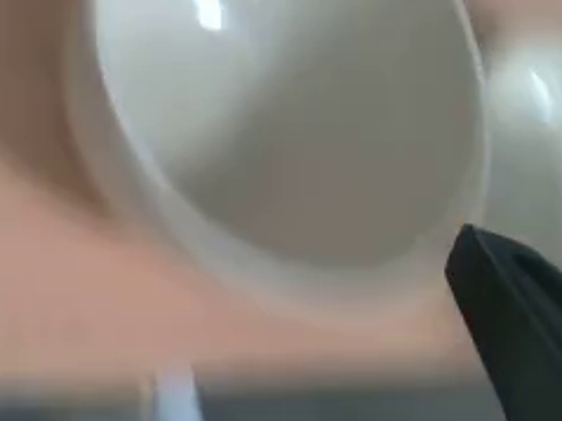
**What's the camera depth reading for pixel [556, 156]? Roughly is fine.**
Pixel [556, 156] lies at roughly 14 in from the camera.

**Estimate depth: pixel [278, 196]. Roughly is fine.**
Relative to the camera, pixel [278, 196] sits at a depth of 9 in.

**Find which of pixel [184, 99] and pixel [410, 353] lies farther from the camera.**
Given pixel [184, 99] and pixel [410, 353], the farther one from the lens is pixel [410, 353].

**Checking: how far is pixel [139, 83] from my camera right now? Roughly is fine.**
The photo places pixel [139, 83] at a depth of 9 in.

**Which is closer: pixel [283, 163], pixel [34, 146]?**
Between pixel [283, 163] and pixel [34, 146], the lens is nearest to pixel [34, 146].

**What is the direct line distance between pixel [410, 353] and pixel [283, 163]? Roughly is fine.**
The vector from pixel [410, 353] to pixel [283, 163] has a length of 3 in.

